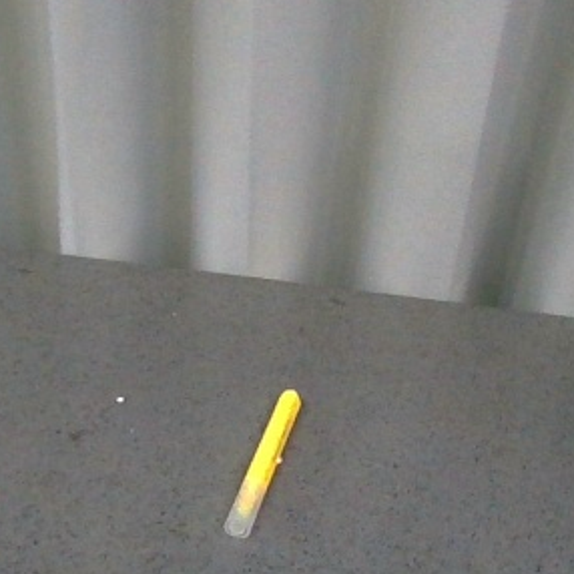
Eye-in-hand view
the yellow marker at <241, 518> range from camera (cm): 45.8
